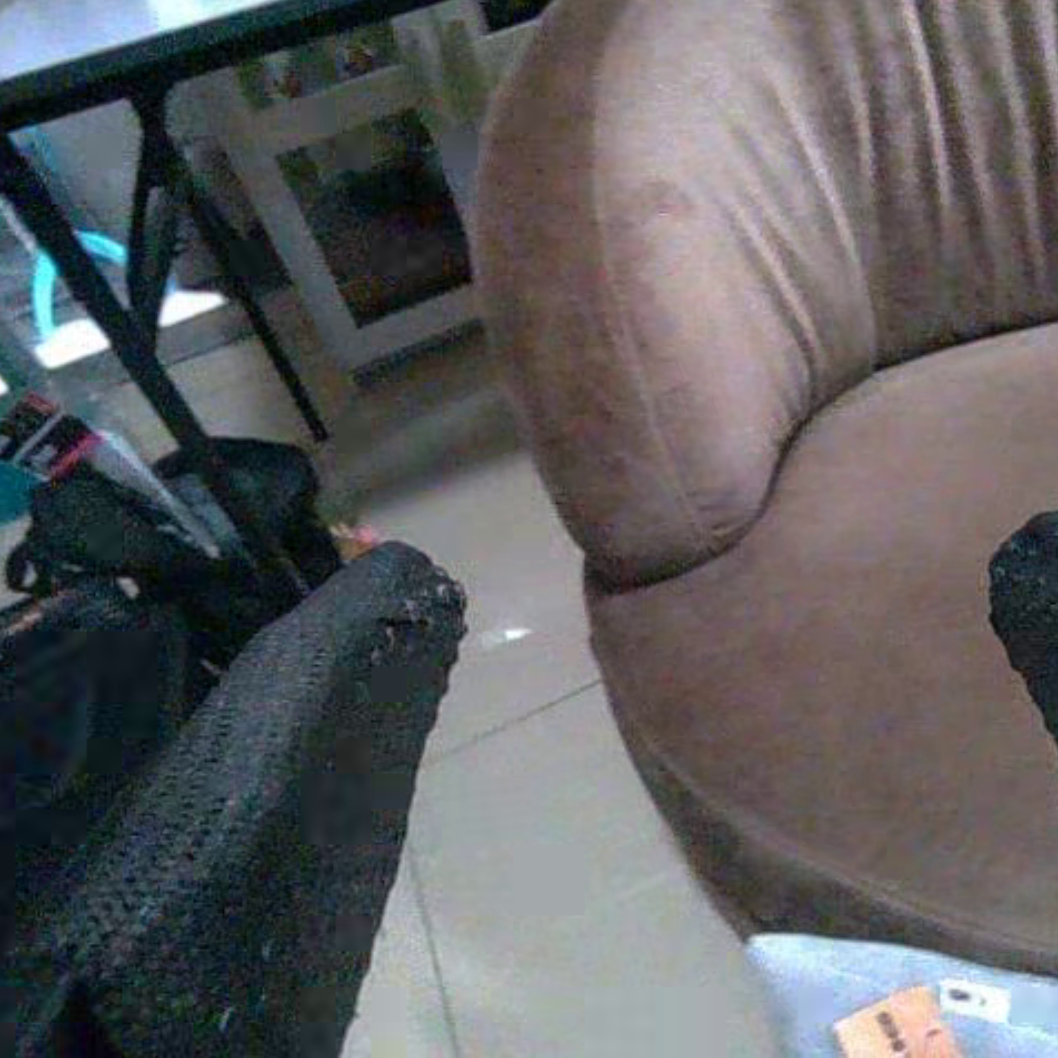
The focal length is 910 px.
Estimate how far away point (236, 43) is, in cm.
70.5
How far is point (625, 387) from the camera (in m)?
0.55
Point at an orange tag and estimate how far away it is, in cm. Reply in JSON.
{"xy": [901, 1025], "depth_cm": 44.5}
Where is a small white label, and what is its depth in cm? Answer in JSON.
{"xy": [959, 996], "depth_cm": 44.6}
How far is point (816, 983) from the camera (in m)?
0.47
